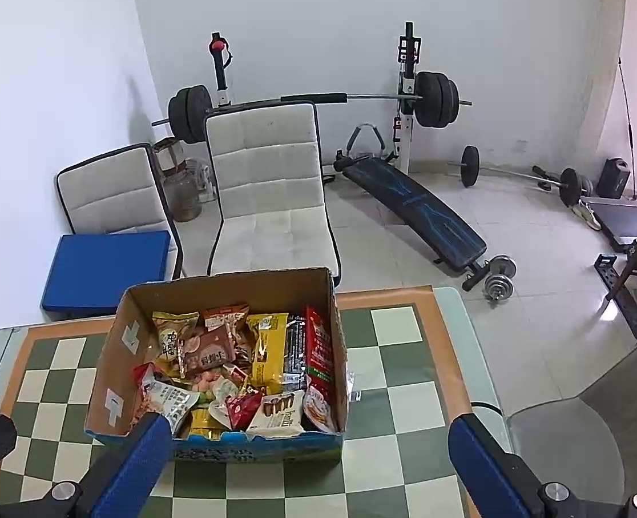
Operator: how far away is the spot at pixel (527, 317) from the camera in this shot
Options: 1.5 meters | 0.2 meters | 0.8 meters | 0.4 meters
Robot: 1.5 meters
Operator: Say the depth of the spot at pixel (515, 57).
Options: 1.9 meters | 2.8 meters
Robot: 1.9 meters
Operator: I'm trying to tell which is farther from the camera, the spot at pixel (304, 129) or the spot at pixel (32, 386).
Options: the spot at pixel (32, 386) | the spot at pixel (304, 129)
Robot: the spot at pixel (304, 129)
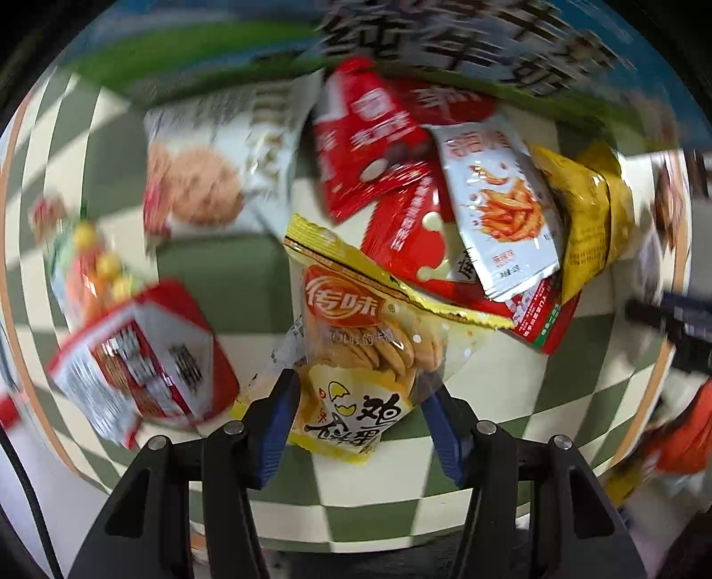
Operator: Say the depth of the spot at pixel (478, 361). No need to be exact.
Robot: 0.2 meters
Operator: I'm trying to tell which is farther from the camera, the spot at pixel (450, 290) or the spot at pixel (583, 340).
Options: the spot at pixel (583, 340) | the spot at pixel (450, 290)
Robot: the spot at pixel (583, 340)
